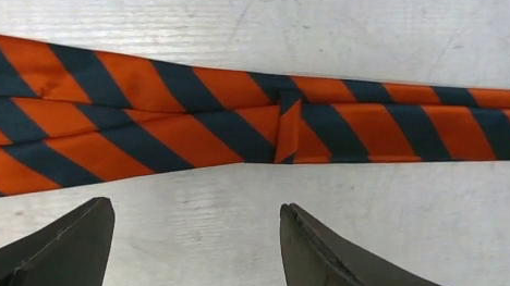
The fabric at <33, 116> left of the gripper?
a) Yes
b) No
a)
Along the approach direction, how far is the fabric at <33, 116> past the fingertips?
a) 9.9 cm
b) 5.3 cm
a)
